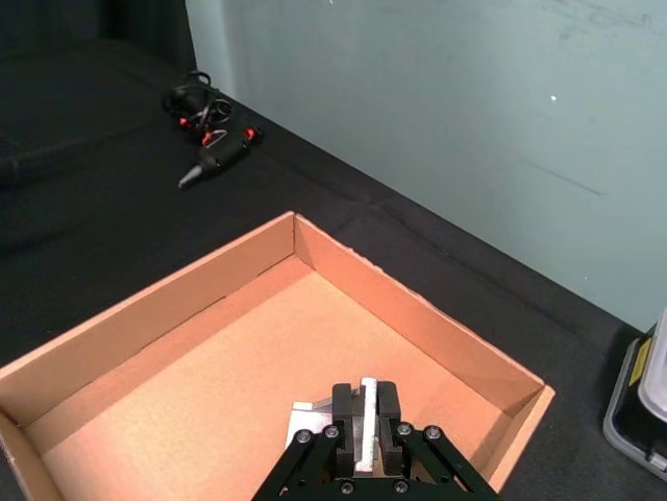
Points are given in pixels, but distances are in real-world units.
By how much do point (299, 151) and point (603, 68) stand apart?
352 millimetres

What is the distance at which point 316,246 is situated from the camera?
0.297 metres

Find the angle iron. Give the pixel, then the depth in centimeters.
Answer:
(359, 416), 14.8 centimeters

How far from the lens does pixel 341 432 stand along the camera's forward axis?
5.45 inches

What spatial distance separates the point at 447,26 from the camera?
55.5 cm

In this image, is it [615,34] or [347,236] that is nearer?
[347,236]

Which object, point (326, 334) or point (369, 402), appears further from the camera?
point (326, 334)

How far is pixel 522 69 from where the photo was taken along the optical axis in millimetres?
513

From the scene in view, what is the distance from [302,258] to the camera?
1.034ft

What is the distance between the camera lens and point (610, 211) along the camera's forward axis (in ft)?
1.692

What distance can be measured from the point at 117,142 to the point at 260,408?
333 millimetres

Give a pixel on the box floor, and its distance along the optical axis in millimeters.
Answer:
(210, 386), 237 millimeters

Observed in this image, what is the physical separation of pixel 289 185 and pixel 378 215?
0.092 metres

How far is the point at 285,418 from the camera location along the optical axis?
0.227 m

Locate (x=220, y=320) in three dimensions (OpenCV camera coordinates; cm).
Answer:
(-7.4, 4.6, 27.1)

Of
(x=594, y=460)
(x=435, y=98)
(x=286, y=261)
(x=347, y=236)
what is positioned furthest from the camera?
(x=435, y=98)

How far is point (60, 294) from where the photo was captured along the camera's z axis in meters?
0.278

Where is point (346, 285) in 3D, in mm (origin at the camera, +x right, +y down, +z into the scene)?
(10, 24, 292)

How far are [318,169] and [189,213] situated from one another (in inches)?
5.34
